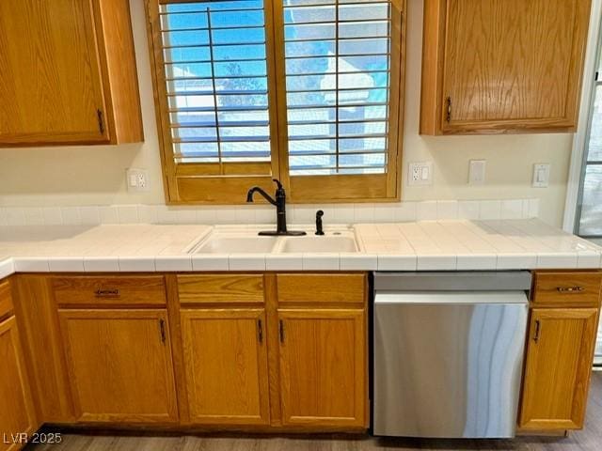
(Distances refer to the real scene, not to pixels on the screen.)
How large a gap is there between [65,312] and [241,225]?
2.95 ft

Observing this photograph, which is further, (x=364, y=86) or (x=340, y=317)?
(x=364, y=86)

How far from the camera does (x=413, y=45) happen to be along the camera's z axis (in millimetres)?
2025

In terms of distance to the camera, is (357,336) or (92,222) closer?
(357,336)

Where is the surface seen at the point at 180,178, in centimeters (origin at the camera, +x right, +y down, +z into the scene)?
(-64, -25, 223)

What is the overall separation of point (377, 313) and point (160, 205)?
4.28 ft

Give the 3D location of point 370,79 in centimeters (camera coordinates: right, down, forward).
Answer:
(33, -71, 204)

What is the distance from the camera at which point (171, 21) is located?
204 centimetres

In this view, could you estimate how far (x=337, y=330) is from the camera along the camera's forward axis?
1.74 m

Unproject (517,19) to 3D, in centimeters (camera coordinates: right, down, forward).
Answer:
(86, -82, 168)

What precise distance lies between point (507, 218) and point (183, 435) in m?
1.91

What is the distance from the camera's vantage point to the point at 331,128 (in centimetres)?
210

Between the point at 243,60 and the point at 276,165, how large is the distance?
0.53 metres

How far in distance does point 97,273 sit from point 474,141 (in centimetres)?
185

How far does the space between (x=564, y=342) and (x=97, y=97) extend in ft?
7.16

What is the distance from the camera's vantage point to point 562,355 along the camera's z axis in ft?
5.57

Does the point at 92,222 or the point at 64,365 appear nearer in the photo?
the point at 64,365

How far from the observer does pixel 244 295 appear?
1727 millimetres

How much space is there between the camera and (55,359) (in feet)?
6.02

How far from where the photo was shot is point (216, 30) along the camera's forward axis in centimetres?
202

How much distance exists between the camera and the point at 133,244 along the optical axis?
6.15 ft
